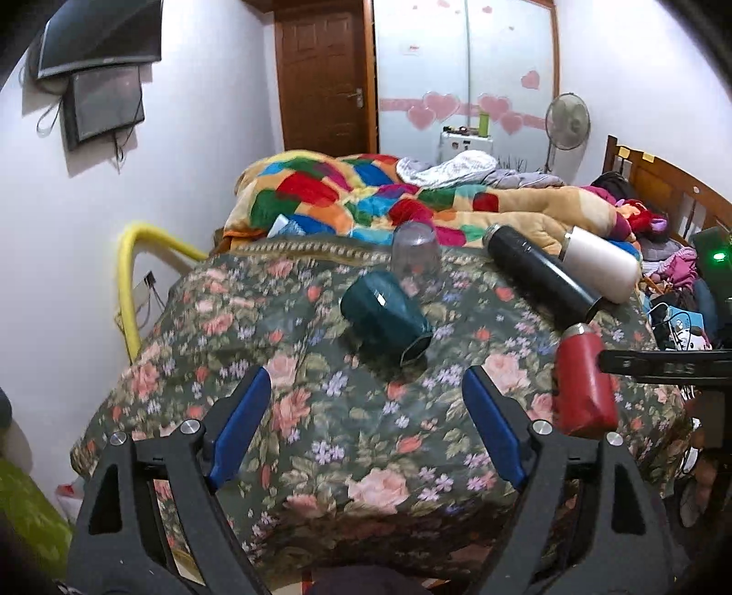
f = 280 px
1. Does this frame include the floral-cloth worktop? (Y/N)
Y
2. Who's farther from the camera here, the surface at (569, 301) or the surface at (272, 185)?
My answer is the surface at (272, 185).
3. Depth of the surface at (387, 499) from the viewer?
The surface at (387, 499) sits about 18.1 cm away.
